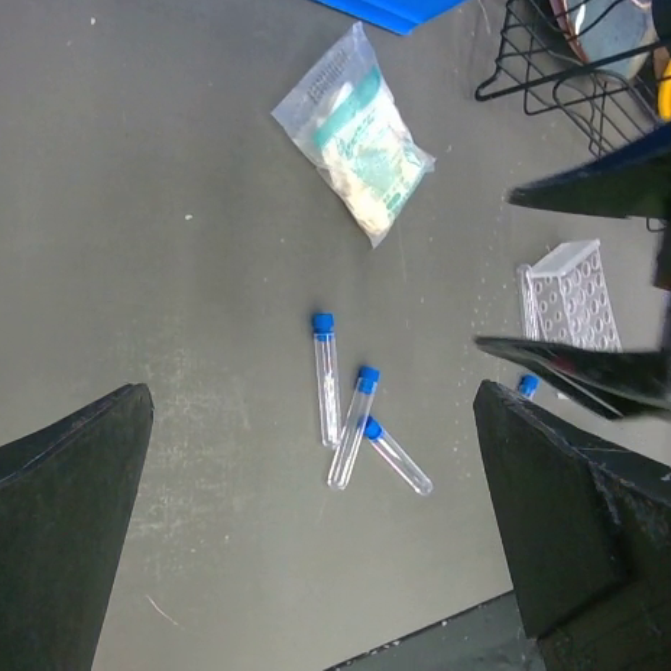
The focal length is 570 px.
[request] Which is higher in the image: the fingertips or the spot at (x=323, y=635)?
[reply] the fingertips
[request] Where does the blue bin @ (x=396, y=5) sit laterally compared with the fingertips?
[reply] 5.6 centimeters right
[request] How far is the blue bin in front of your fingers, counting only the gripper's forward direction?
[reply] 32.3 centimeters
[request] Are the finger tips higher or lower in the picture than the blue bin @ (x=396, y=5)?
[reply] lower
